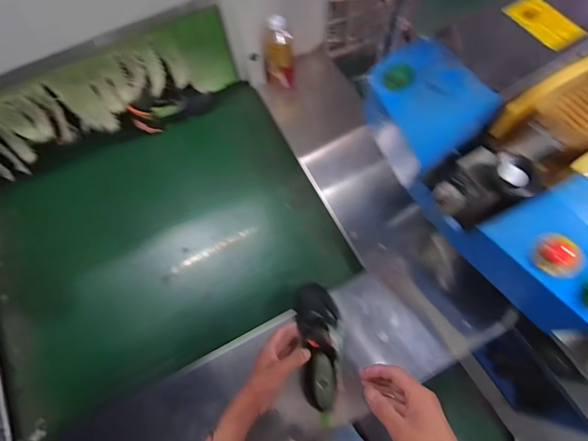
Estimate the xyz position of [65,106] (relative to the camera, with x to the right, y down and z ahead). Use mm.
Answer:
(-519, -258, 745)

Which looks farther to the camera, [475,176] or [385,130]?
[385,130]

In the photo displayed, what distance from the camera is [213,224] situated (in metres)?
0.826

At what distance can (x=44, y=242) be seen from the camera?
802mm

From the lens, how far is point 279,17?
0.749 metres

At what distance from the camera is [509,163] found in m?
0.506

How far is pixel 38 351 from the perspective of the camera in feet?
2.337

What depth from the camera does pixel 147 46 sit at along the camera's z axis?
28.78 inches

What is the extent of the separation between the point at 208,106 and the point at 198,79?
0.082m

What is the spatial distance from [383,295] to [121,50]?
77.9 cm

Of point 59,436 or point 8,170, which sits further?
point 8,170

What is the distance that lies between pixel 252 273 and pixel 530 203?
0.576 m

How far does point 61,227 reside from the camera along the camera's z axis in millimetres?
813

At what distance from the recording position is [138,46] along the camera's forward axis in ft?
2.373

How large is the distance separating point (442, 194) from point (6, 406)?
95.0 centimetres

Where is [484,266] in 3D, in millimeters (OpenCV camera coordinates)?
(341, 82, 586)

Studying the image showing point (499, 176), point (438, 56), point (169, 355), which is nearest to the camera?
point (499, 176)

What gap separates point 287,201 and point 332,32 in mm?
1160

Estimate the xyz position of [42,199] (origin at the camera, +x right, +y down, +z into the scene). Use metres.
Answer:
(-0.632, -0.052, 0.824)

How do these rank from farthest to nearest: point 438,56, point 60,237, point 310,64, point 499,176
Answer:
1. point 310,64
2. point 60,237
3. point 438,56
4. point 499,176

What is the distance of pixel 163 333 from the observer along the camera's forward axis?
704mm

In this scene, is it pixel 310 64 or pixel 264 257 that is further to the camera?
pixel 310 64

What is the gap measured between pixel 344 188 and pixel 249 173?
0.806 feet
